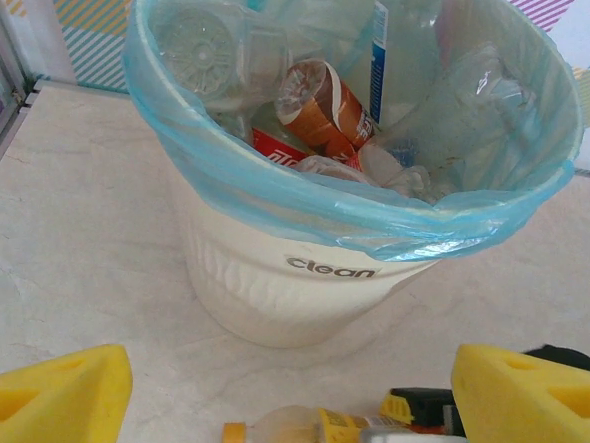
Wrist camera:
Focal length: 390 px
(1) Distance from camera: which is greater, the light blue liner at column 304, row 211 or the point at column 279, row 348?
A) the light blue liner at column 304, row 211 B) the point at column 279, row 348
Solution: B
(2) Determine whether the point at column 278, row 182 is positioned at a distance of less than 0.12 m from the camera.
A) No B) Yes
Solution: A
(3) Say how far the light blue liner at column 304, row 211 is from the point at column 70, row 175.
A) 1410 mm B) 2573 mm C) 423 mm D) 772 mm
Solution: C
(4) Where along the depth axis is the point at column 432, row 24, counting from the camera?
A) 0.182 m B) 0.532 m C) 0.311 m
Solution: C
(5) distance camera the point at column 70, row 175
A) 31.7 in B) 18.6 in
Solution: B
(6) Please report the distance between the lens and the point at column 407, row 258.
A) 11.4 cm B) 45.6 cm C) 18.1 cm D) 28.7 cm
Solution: C
